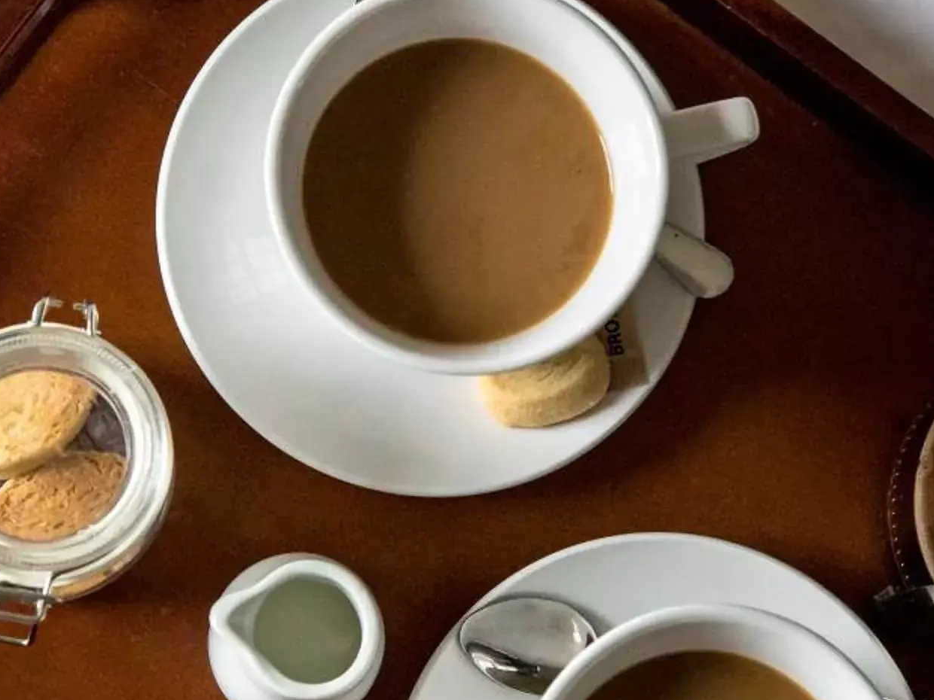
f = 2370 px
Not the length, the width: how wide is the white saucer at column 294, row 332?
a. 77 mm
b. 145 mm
b
